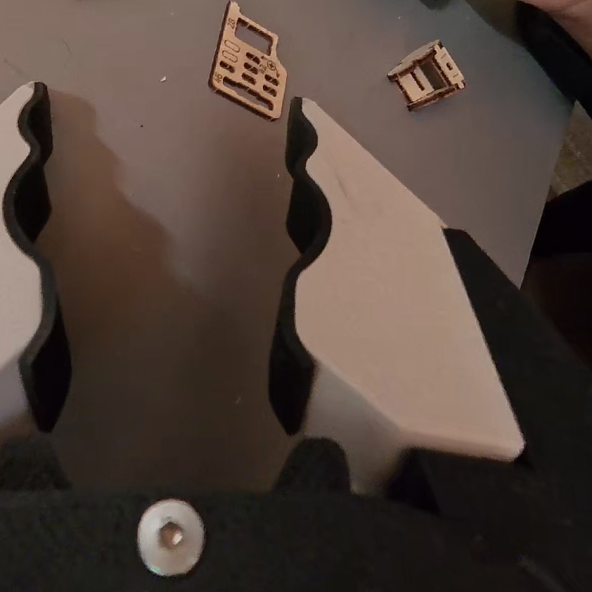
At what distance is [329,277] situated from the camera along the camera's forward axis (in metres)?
0.09

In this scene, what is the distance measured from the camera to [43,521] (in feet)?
0.18

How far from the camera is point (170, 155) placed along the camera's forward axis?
16.1 centimetres

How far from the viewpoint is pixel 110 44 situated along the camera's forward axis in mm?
151

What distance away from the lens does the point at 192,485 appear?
0.517 ft

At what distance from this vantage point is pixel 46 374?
73 millimetres

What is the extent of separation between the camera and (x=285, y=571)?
0.185 ft

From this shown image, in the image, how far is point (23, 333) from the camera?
0.231ft

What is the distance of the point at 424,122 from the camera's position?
244 mm
